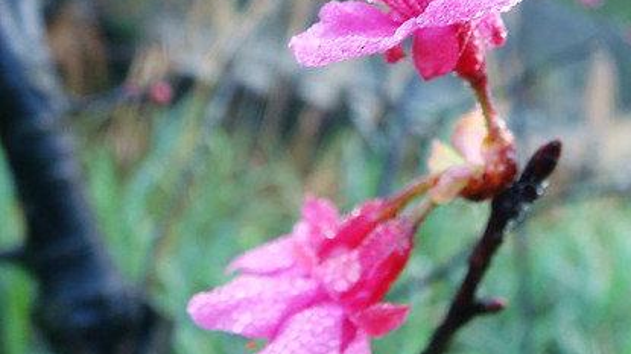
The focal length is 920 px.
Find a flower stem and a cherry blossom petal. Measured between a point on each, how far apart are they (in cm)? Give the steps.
Flower stem: at (487, 107), depth ≈ 8.5 cm
Cherry blossom petal: at (253, 304), depth ≈ 8.5 cm
Difference in the image plane ≈ 2.8 cm
Depth difference = 8.5 − 8.5 = 0.0 cm
Total distance = √(difference in the image plane² + depth difference²) = √(2.8² + 0.0²) = 2.8 cm
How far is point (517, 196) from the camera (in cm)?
7.7
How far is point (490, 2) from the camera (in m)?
0.071
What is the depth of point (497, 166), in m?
0.083
